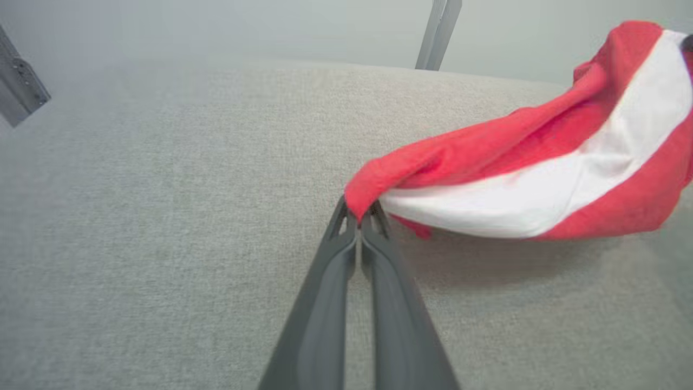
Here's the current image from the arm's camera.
In this image, the spot at 577,109 is behind the spot at 85,348 by roughly 2 cm.
In this image, the spot at 71,101 is behind the spot at 220,197 by roughly 8 cm.
In this image, the spot at 288,191 is behind the spot at 180,320 by roughly 6 cm.
The direct distance between the spot at 141,44 and the spot at 288,191 works out to 66 cm.
The spot at 577,109 and the spot at 71,101 are 44 cm apart.
The distance of the spot at 85,348 from the spot at 220,197 is about 11 cm.
